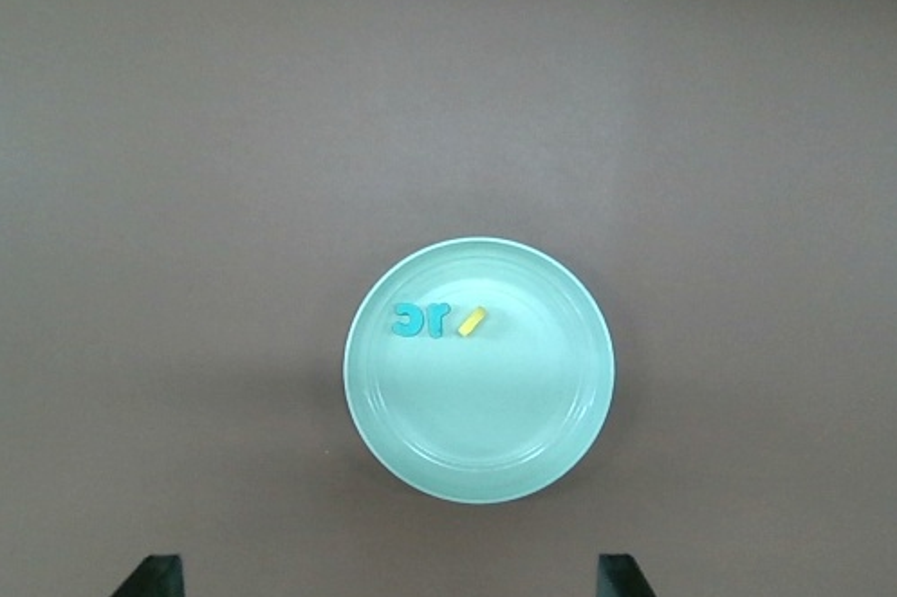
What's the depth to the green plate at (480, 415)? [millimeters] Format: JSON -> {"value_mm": 533}
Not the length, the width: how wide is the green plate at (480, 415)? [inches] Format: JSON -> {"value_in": 7.8}
